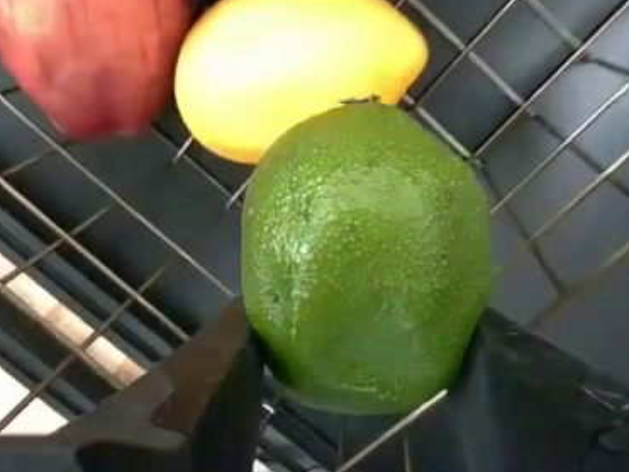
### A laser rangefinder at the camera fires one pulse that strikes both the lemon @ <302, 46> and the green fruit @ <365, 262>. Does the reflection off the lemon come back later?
yes

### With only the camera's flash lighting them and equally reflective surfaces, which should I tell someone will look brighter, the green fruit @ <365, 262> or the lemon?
the green fruit

